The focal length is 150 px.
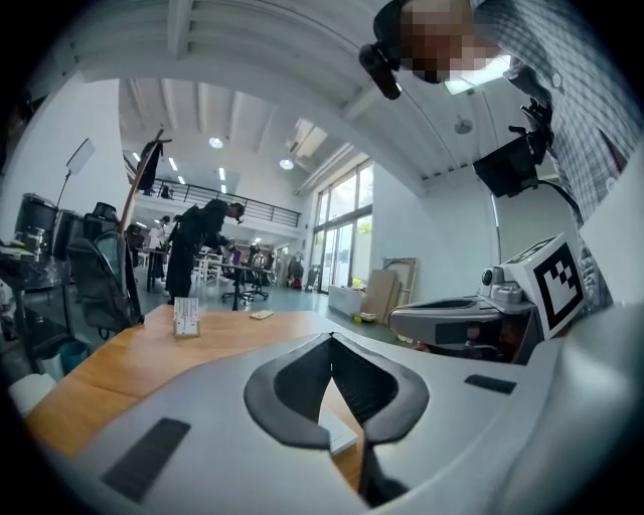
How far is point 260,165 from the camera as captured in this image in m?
5.152

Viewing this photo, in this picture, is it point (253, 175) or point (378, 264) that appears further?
point (253, 175)

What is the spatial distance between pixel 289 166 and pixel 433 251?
5570 millimetres

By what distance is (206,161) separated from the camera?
4.078m

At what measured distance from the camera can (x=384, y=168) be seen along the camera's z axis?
2042mm

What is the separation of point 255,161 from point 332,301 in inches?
227.64

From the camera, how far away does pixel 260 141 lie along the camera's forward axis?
4347 millimetres

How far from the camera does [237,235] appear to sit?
18.284ft

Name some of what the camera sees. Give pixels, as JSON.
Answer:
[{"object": "book", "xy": [340, 432]}]

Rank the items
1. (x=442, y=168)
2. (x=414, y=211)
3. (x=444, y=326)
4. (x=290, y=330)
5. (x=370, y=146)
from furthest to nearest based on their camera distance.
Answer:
(x=414, y=211) → (x=442, y=168) → (x=370, y=146) → (x=290, y=330) → (x=444, y=326)

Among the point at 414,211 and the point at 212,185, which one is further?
the point at 212,185

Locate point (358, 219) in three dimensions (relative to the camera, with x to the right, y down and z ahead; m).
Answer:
(0.869, -1.066, 4.203)

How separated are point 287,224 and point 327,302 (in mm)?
3907

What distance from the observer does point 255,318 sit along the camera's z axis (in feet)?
2.547

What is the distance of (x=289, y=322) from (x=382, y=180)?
3759 mm

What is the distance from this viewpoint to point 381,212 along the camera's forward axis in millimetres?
3305

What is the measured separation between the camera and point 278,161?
17.652 feet

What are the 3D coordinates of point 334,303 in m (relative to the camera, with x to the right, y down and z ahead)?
(0.149, 1.049, 3.384)
